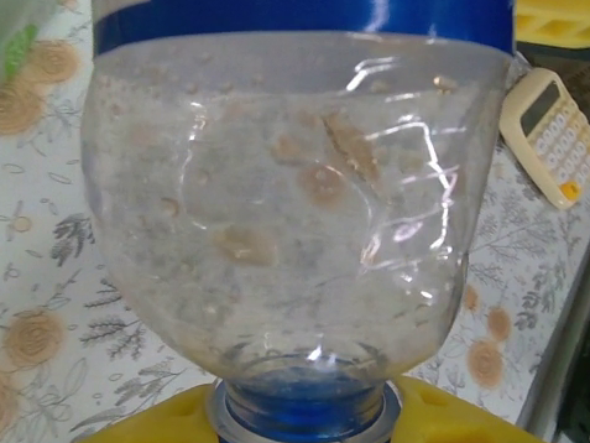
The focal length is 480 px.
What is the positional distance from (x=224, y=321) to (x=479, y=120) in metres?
0.045

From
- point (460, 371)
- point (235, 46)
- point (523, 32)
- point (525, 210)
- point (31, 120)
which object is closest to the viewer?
point (235, 46)

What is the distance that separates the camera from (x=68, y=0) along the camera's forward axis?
1.074 feet

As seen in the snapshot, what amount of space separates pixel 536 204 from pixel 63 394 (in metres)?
0.455

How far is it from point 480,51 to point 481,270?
0.397 meters

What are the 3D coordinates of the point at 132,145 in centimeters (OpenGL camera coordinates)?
(-2.2, 1.1, -6.7)

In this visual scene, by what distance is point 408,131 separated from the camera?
0.063m

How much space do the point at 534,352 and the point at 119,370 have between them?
35.5cm

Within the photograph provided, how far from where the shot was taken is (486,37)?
6.4 centimetres

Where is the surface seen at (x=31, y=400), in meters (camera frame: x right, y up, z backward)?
(-0.138, -0.094, -0.248)

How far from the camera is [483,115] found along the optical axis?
0.223ft

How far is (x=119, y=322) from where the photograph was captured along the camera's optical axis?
280mm

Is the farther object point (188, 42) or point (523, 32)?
point (523, 32)

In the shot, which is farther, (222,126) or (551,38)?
(551,38)

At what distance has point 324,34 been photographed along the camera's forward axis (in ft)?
0.190

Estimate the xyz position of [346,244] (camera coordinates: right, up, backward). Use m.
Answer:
(0.007, -0.003, -0.064)

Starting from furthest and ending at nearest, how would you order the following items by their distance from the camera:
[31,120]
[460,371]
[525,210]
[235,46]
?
[525,210]
[460,371]
[31,120]
[235,46]

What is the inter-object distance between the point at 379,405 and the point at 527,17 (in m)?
0.094

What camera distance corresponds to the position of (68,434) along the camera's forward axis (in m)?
0.251

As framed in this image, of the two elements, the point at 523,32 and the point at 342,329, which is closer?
the point at 342,329

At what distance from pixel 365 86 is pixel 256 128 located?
1.5cm

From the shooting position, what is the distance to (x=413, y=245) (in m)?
0.067

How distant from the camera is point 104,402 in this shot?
10.36 inches
